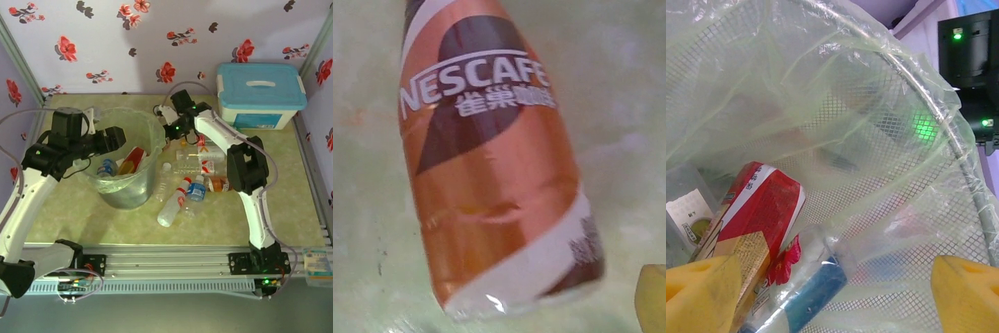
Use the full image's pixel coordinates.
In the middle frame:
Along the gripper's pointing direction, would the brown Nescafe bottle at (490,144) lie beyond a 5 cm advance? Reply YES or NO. NO.
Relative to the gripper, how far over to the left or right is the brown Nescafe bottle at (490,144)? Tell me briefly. 1.0 cm to the right.
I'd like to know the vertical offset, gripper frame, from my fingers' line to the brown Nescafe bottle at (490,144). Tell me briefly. Shift 2.1 cm up to line up.
